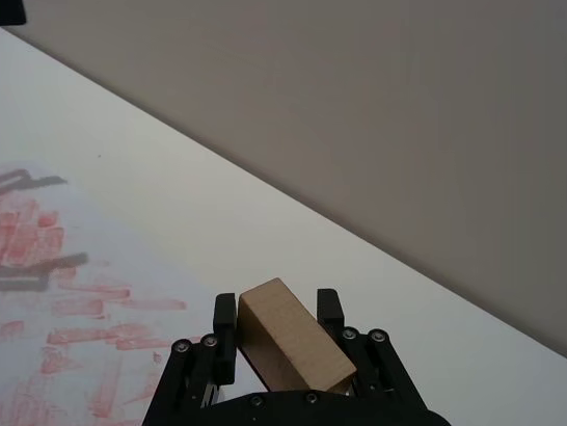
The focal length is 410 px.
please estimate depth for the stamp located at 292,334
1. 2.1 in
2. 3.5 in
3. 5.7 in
3
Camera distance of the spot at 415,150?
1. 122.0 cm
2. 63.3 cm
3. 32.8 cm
3
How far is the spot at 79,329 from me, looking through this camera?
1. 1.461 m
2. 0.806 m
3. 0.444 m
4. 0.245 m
4
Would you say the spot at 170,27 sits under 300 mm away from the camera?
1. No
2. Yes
1
